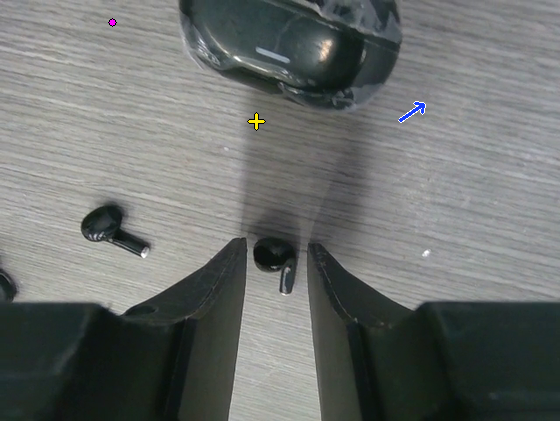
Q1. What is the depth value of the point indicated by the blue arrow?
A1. It's 11.8 cm away.

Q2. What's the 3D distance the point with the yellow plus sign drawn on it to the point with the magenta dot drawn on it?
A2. It's about 6.3 cm.

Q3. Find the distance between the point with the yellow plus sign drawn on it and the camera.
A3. Around 13.1 cm.

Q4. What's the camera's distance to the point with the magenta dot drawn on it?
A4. 12.4 cm or so.

